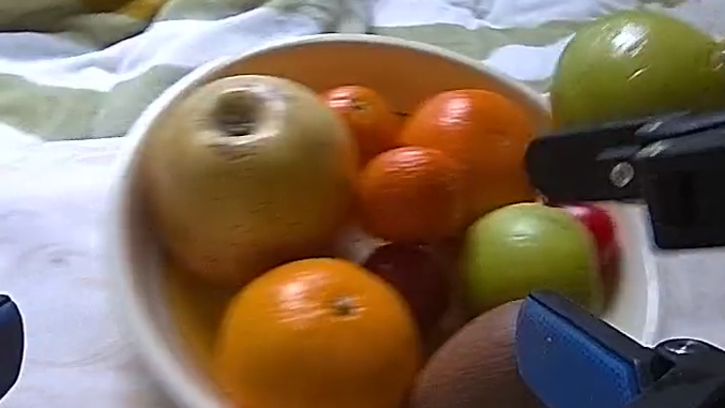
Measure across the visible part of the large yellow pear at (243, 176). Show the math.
Real size: about 7.1 cm
Edges: (147, 215), (352, 133)
Size in the image = sqrt((352 - 147)^2 + (215 - 133)^2) = 221 px
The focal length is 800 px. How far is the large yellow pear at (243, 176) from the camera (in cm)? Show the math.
Distance = focal length * real size / size in the image = 800 * 7.1 / 221 = 25.7 cm
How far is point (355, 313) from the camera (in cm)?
21.4
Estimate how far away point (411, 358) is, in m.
0.218
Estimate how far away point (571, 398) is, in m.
0.118
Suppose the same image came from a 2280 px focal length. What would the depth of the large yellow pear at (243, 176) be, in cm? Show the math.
Distance = focal length * real size / size in the image = 2280 * 7.1 / 221 = 73.2 cm
